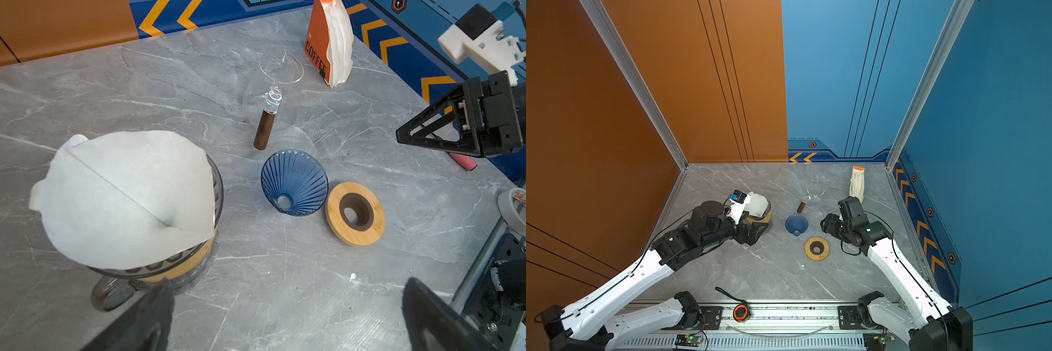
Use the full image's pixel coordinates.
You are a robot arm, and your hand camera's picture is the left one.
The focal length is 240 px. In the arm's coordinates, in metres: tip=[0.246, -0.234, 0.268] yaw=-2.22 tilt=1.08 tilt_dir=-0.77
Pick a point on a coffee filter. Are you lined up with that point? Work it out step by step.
Coffee filter: at (124, 195)
Going straight down, the gripper lands at: (240, 319)
Offset right in the picture ≈ -0.117 m
Offset up in the picture ≈ 0.080 m
Picture right, in the arm's axes = (cos(yaw), sin(yaw)) = (cos(-2.22), sin(-2.22)) = (-0.605, -0.797)
Picture up, in the arm's axes = (-sin(yaw), cos(yaw)) = (0.797, -0.605)
Move = offset right × picture right + offset up × picture up = -0.117 × (-0.605, -0.797) + 0.080 × (0.797, -0.605) = (0.135, 0.045) m
Goal = tip + move = (0.246, -0.234) + (0.135, 0.045) = (0.381, -0.189) m
Length of the move = √(0.135² + 0.045²) = 0.142 m
Lined up (within 0.02 m)? 0.142 ≥ 0.02, so no
